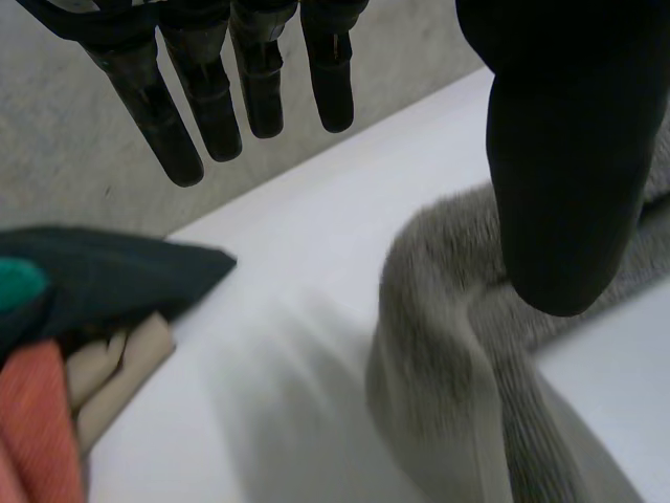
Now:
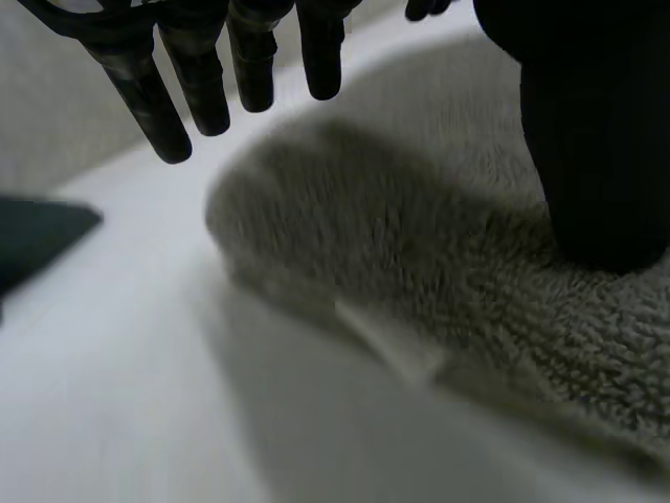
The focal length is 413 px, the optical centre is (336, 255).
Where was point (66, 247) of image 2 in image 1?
[213, 284]
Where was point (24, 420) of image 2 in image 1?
[236, 419]
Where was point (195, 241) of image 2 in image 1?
[337, 281]
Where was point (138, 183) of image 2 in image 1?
[255, 231]
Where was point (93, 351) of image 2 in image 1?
[276, 368]
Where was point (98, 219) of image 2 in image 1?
[234, 262]
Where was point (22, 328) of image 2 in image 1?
[198, 349]
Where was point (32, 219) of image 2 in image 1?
[190, 260]
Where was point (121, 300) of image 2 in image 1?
[285, 328]
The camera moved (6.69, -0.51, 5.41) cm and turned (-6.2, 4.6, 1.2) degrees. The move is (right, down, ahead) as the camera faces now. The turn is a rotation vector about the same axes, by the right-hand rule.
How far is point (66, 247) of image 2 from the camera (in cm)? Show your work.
Match in image 1: (213, 284)
Lens distortion: small
Corrected for the turn = (213, 284) rotated by (6.2, -4.6, -1.2) degrees = (176, 242)
Parallax in x = 176 - 66 = 110 px
Pixels from centre = 176 - 336 = -160 px
Depth = (focal length · move right - pixels from centre · move ahead) / parallax = (413 · 6.69 - (-160) · 5.41) / 110 = (2762.97 - (-865.6)) / 110 = 3628.57 / 110 = 33.0 cm
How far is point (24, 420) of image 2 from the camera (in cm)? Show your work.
Match in image 1: (236, 419)
Lens distortion: small
Corrected for the turn = (236, 419) rotated by (6.2, -4.6, -1.2) degrees = (207, 375)
Parallax in x = 207 - 24 = 183 px
Pixels from centre = 207 - 336 = -129 px
Depth = (focal length · move right - pixels from centre · move ahead) / parallax = (413 · 6.69 - (-129) · 5.41) / 183 = (2762.97 - (-697.89)) / 183 = 3460.86 / 183 = 18.9 cm
